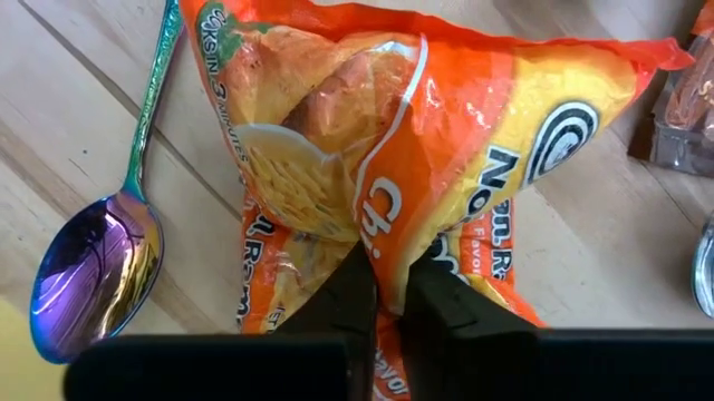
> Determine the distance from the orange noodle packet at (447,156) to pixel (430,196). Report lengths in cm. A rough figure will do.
1 centimetre
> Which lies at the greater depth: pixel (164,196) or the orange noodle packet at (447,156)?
pixel (164,196)
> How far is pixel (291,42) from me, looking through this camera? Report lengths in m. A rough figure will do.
0.08 metres
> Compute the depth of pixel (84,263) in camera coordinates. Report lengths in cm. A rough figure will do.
11 centimetres
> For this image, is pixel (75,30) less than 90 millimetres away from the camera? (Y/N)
N
